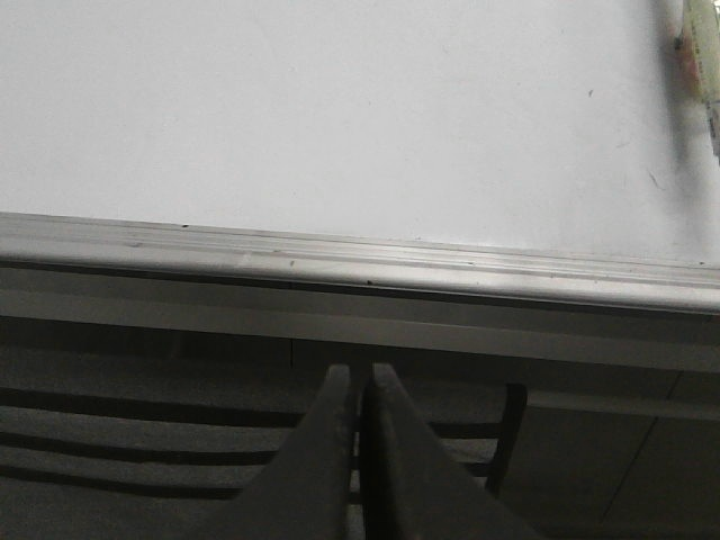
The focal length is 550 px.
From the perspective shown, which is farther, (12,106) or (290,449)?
(12,106)

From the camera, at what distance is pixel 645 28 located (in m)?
0.236

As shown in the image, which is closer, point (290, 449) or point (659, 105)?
point (290, 449)

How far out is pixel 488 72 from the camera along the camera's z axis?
23.8cm

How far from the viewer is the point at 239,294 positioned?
0.807 ft

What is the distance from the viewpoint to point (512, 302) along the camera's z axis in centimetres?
23.7

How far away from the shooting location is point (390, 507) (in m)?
0.071

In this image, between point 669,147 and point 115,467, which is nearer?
point 669,147

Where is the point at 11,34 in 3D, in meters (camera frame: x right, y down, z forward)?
(-0.152, -0.093, 0.243)

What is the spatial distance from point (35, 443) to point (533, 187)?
1.162 ft

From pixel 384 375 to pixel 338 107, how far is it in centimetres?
15.9

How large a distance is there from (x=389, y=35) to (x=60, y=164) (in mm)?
153

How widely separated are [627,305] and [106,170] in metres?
0.229

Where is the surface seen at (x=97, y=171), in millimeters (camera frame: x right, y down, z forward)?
(-114, -33, 243)

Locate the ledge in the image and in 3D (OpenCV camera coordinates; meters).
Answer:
(361, 264), at (0.000, 0.007, 0.236)

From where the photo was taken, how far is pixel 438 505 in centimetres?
6.7

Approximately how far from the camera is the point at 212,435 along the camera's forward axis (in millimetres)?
358

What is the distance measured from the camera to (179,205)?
0.794ft
